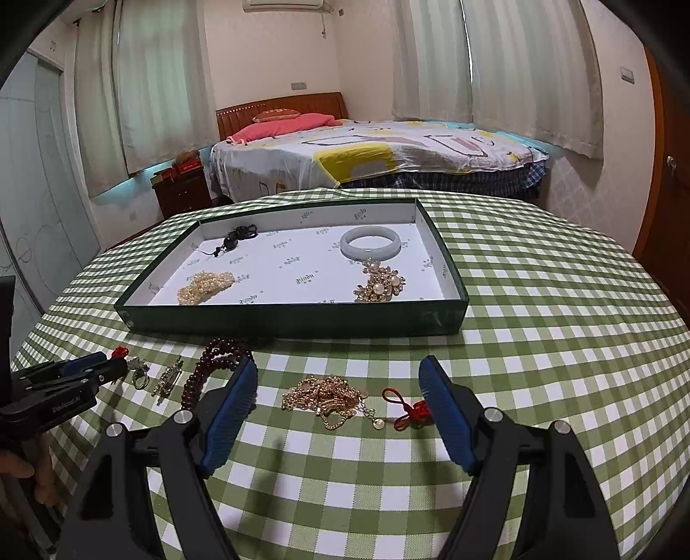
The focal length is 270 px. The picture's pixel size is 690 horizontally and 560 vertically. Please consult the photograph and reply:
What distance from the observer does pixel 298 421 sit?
0.147 meters

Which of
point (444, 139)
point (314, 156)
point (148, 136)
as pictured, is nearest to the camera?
point (314, 156)

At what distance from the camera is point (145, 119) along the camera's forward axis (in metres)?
1.430

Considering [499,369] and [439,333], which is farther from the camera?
[439,333]

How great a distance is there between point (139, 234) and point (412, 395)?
2.770 m

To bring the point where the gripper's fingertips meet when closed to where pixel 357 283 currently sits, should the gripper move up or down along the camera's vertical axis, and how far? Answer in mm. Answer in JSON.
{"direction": "up", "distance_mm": 48}

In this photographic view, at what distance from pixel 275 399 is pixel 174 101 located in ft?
8.556

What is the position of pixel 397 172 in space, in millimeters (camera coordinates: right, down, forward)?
(158, -322, 625)

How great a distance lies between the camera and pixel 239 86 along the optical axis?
71.05 inches

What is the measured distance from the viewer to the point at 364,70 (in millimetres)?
1871

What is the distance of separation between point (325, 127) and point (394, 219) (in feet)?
6.590

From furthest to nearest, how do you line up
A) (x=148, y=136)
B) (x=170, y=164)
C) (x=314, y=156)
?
(x=170, y=164), (x=148, y=136), (x=314, y=156)

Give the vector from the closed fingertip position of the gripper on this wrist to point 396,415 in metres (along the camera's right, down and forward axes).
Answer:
(0.035, 0.035, 0.014)

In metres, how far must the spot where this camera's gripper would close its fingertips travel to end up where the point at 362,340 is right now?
0.067

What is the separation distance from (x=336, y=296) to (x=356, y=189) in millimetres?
380

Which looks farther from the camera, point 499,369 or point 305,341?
point 305,341

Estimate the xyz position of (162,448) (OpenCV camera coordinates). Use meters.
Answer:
(-0.050, 0.044, 0.053)

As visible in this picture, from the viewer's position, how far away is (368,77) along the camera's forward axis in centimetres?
189.1

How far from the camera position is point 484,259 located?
0.260 m

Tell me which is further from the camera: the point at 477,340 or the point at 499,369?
the point at 477,340

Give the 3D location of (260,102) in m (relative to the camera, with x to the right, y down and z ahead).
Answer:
(-0.738, -1.858, 1.964)

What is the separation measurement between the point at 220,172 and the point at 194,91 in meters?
0.938

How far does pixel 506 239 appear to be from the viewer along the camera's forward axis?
294 millimetres

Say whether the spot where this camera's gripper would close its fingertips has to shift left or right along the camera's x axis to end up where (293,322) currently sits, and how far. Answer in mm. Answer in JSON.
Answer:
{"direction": "left", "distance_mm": 32}

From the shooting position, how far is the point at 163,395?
6.43 inches

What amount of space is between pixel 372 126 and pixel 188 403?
1920mm

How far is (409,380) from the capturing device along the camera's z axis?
0.530 feet
